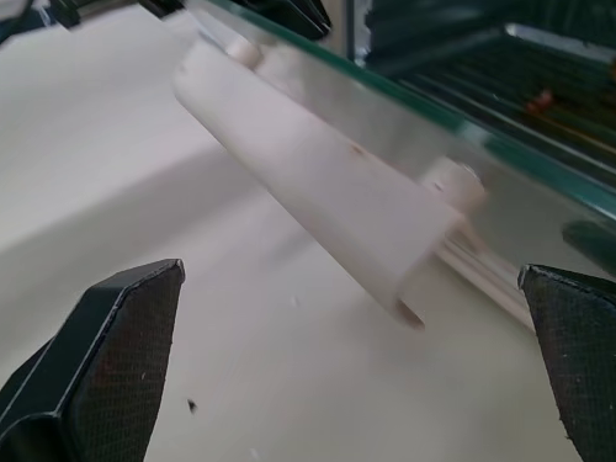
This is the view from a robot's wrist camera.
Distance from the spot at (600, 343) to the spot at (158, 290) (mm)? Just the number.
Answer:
74
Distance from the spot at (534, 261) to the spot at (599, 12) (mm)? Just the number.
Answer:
297
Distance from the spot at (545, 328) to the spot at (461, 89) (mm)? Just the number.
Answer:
253
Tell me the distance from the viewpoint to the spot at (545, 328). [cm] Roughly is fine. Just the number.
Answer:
9
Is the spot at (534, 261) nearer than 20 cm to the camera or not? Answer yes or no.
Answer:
yes
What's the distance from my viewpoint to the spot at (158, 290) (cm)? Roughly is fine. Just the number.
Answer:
9
